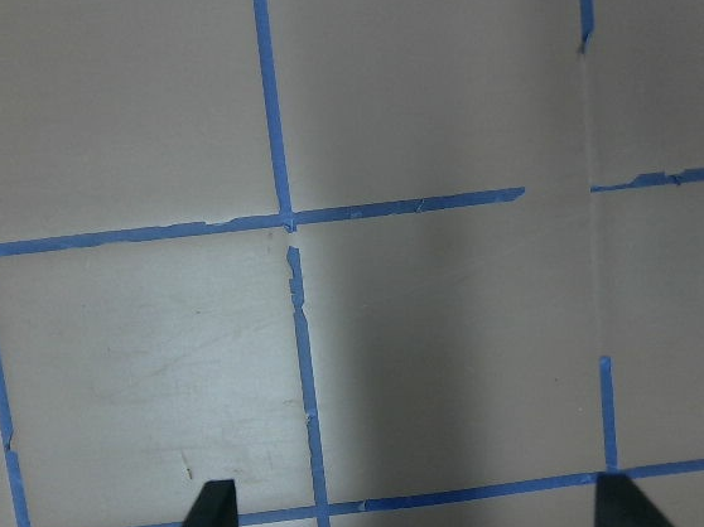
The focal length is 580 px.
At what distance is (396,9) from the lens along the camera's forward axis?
1.443ft

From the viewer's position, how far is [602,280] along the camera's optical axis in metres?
0.460

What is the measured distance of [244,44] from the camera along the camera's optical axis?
44.1 cm

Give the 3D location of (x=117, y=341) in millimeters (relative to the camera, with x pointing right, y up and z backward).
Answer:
(-182, -61, -460)

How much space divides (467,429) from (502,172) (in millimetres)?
208

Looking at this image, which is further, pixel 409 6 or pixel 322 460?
pixel 322 460

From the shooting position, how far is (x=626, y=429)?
0.471 meters

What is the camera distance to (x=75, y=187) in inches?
17.68

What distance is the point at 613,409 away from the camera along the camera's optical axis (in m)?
0.470

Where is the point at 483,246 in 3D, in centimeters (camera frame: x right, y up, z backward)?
(10.3, 1.3, -45.7)

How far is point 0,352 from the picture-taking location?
460 millimetres

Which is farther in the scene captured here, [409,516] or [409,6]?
[409,516]

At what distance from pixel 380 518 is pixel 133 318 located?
0.256 m

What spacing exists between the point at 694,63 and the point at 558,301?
0.688 feet

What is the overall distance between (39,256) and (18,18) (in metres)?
0.175

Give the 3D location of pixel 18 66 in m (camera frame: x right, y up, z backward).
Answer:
(-0.246, 0.146, -0.440)

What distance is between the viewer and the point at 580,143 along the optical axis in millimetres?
450

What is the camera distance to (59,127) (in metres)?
0.445

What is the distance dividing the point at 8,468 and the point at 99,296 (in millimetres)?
159

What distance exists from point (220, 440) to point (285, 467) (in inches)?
2.24
